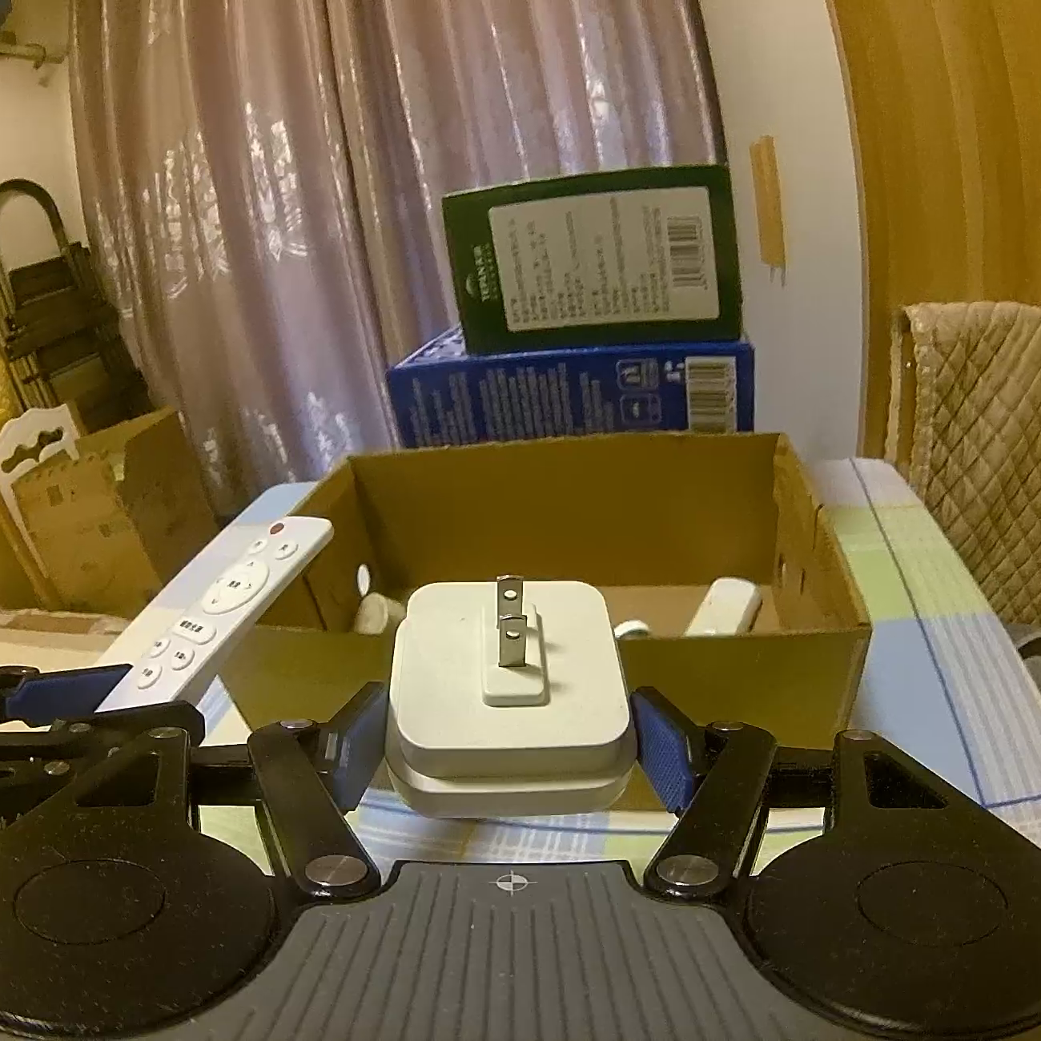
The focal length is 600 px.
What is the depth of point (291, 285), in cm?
143.6
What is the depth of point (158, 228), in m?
1.380
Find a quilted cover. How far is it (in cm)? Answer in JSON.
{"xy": [1017, 435], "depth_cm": 46.9}
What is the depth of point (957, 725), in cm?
29.0
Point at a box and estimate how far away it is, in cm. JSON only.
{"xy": [452, 395], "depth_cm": 45.4}
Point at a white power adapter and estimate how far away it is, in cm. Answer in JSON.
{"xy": [510, 717], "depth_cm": 12.0}
